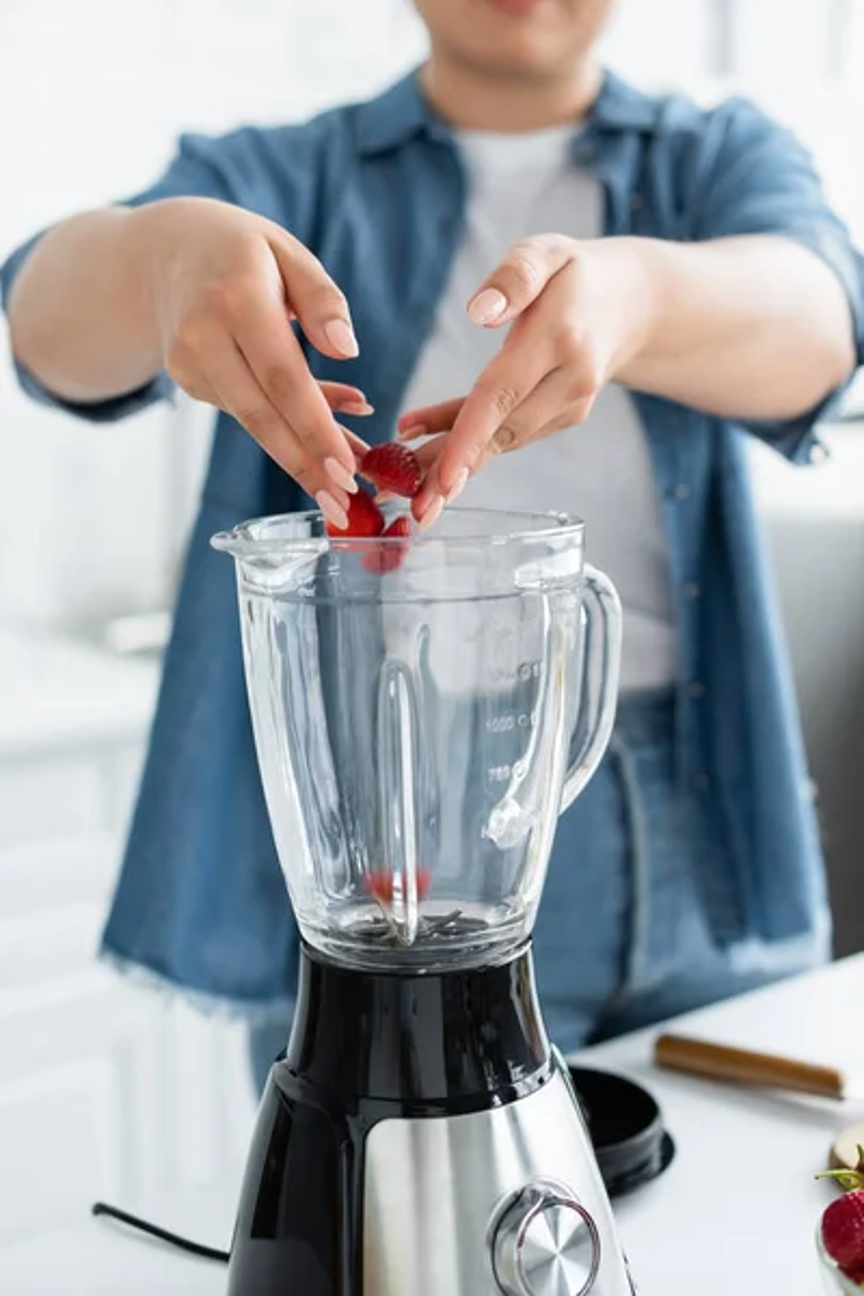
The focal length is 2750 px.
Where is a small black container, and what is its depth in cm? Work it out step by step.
Location: (623, 1130)
Edges: (586, 1068), (649, 1182)
Size in pixels = sqrt((649 - 586)**2 + (1182 - 1068)**2) = 130 px
Physical size ~ 6.9 cm
Distance = focal length * physical size / size in pixels = 2750 * 6.9 / 130 = 146.0 cm
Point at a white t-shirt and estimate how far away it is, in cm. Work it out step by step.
Location: (577, 452)
Edges: (474, 132), (646, 685)
Size in pixels = sqrt((646 - 474)**2 + (685 - 132)**2) = 579 px
Physical size ~ 38.7 cm
Distance = focal length * physical size / size in pixels = 2750 * 38.7 / 579 = 183.8 cm
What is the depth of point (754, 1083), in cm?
156.3
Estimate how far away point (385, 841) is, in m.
1.33
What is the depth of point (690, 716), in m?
1.84
